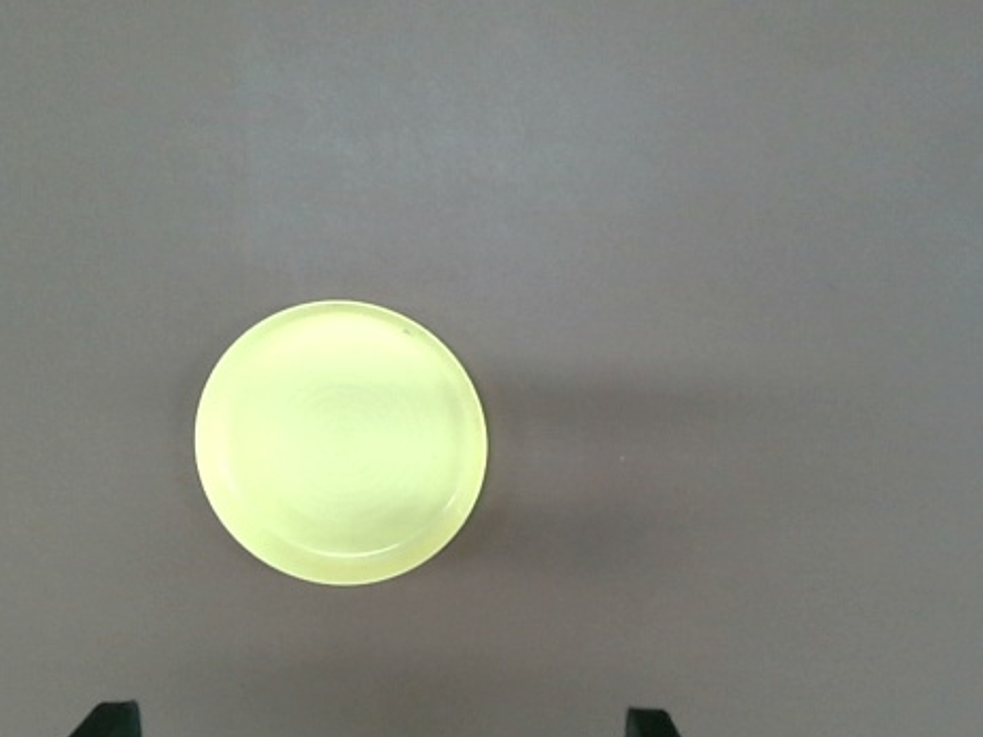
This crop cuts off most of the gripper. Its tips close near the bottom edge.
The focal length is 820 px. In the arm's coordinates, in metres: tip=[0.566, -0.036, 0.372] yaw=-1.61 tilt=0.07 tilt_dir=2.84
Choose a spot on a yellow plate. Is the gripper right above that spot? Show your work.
Yellow plate: pixel (338, 423)
Going straight down, the gripper lands at: (432, 413)
Offset right in the image ≈ -0.062 m
Offset up in the image ≈ -0.006 m
Image right, in the arm's axes = (cos(yaw), sin(yaw)) = (cos(-1.61), sin(-1.61)) = (-0.039, -0.999)
Image up, in the arm's axes = (-sin(yaw), cos(yaw)) = (0.999, -0.039)
Move = offset right × image right + offset up × image up = -0.062 × (-0.039, -0.999) + (-0.006) × (0.999, -0.039) = (-0.004, 0.062) m
Target = tip + move = (0.566, -0.036) + (-0.004, 0.062) = (0.562, 0.026) m
Length of the move = √((-0.004)² + 0.062²) = 0.062 m
Lined up (within 0.02 m)? 0.062 ≥ 0.02, so no
